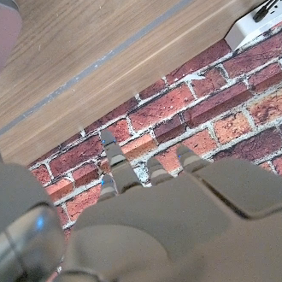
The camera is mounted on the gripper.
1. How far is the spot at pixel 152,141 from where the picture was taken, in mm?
That's 556 mm.
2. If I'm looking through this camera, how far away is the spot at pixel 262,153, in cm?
Roughly 54.8 cm.
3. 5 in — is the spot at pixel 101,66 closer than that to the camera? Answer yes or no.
No
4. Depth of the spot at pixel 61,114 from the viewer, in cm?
That's 38.7 cm.
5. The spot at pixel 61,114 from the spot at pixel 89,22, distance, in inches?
The distance is about 8.5 in.
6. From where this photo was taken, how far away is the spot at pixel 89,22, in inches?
About 8.6 in.
